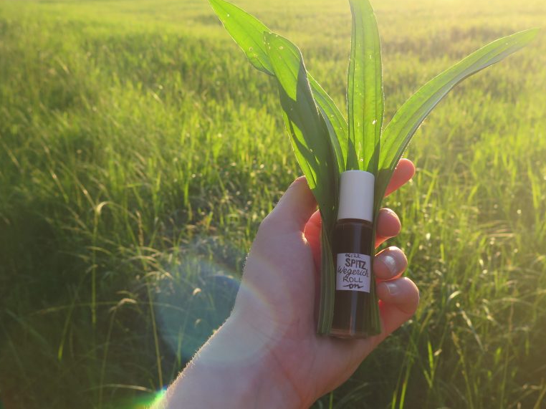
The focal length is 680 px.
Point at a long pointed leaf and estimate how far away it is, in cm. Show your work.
Pixel: (309, 154)
Opposite edges: (286, 39), (328, 329)
Span in the image = sqrt((328 - 286)^2 + (329 - 39)^2) = 293 px
Physical span: about 14.9 cm
Distance = focal length * physical span / span in the image = 680 * 14.9 / 293 = 34.6 cm
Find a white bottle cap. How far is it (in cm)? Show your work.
Pixel: (355, 195)
Opposite edges: (355, 218), (357, 170)
Span in the image = sqrt((357 - 355)^2 + (218 - 170)^2) = 48 px
Physical span: about 2.5 cm
Distance = focal length * physical span / span in the image = 680 * 2.5 / 48 = 35.4 cm
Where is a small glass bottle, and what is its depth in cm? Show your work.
Pixel: (352, 255)
Opposite edges: (348, 337), (357, 170)
Span in the image = sqrt((357 - 348)^2 + (337 - 170)^2) = 167 px
Physical span: about 8.5 cm
Distance = focal length * physical span / span in the image = 680 * 8.5 / 167 = 34.6 cm
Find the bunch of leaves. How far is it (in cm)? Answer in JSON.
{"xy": [362, 122], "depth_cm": 35.7}
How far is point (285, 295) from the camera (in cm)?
37.6
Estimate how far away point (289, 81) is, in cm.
33.9
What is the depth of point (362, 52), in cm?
34.6
